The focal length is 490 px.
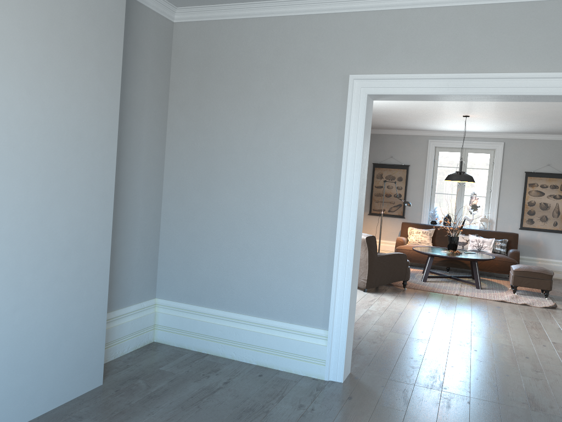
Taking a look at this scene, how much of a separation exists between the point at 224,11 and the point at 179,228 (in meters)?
1.76

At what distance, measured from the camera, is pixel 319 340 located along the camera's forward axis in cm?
356

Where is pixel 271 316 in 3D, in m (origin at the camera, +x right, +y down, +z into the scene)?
(-0.07, 0.83, 3.73)

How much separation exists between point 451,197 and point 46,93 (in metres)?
8.91

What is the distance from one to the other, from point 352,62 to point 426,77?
54 cm

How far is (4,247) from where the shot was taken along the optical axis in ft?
7.95

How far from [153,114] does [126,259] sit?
116cm

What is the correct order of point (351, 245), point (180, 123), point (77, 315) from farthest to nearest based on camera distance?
point (180, 123) → point (351, 245) → point (77, 315)

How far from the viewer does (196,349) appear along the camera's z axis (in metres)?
3.93

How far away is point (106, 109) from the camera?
2990 mm

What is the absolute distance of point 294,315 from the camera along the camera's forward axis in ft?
12.0

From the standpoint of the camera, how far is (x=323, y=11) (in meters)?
3.52

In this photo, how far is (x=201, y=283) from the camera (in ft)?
13.0

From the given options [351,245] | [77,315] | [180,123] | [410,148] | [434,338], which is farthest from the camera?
[410,148]

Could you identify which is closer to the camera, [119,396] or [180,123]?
[119,396]

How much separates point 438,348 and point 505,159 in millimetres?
6409

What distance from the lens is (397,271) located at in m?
6.90

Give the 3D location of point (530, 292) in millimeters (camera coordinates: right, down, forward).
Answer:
(3888, 1319, 7585)

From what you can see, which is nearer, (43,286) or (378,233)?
(43,286)

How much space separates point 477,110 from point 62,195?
21.0ft

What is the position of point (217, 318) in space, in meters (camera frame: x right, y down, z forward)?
(-0.51, 0.88, 3.88)

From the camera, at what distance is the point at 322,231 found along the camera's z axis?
357 cm

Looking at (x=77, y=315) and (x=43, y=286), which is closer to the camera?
(x=43, y=286)
